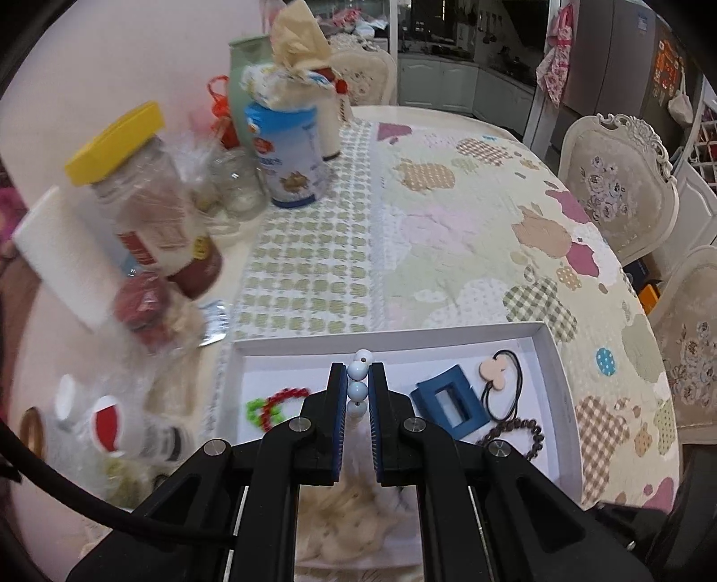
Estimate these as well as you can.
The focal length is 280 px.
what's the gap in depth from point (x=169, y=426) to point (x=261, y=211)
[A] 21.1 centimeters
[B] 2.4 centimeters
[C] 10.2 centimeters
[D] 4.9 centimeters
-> [A]
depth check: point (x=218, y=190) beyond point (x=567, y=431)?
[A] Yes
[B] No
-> [A]
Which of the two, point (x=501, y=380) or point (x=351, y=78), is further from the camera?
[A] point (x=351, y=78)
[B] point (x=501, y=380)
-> [A]
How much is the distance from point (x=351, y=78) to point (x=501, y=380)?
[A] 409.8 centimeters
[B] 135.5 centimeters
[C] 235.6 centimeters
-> [B]
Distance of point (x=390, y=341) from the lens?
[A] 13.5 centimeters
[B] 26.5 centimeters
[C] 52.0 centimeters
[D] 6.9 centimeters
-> [B]
